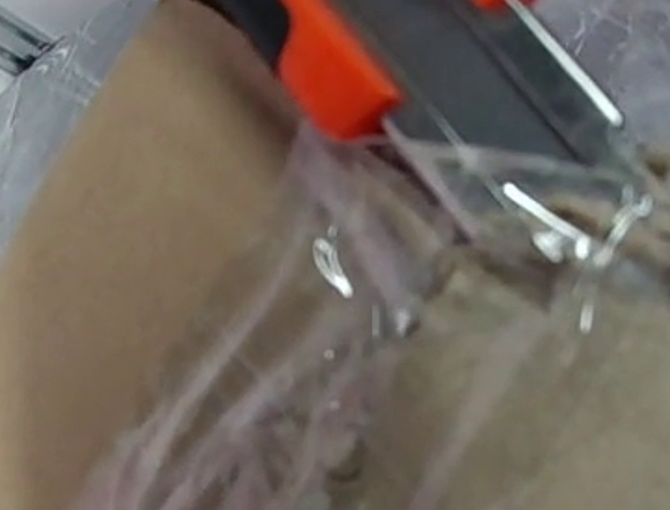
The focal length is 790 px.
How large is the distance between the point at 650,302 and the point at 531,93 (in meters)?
0.025

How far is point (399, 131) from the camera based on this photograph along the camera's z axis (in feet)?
0.277

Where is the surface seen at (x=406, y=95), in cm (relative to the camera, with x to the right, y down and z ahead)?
(0.7, -1.7, 8.3)

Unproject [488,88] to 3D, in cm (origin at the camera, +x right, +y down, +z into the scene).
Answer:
(1.5, -1.7, 7.9)

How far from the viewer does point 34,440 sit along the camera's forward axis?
0.107 metres

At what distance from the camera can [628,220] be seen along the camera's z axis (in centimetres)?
6.9

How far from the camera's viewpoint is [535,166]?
7.5 cm

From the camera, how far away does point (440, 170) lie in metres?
0.078

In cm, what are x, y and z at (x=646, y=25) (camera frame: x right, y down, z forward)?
(11.1, -8.8, 26.4)

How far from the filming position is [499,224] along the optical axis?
0.075 m

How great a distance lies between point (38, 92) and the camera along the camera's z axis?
525 mm

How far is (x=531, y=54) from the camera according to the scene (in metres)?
0.077

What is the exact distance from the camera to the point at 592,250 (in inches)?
2.78

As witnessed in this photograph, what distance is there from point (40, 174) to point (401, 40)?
446 millimetres
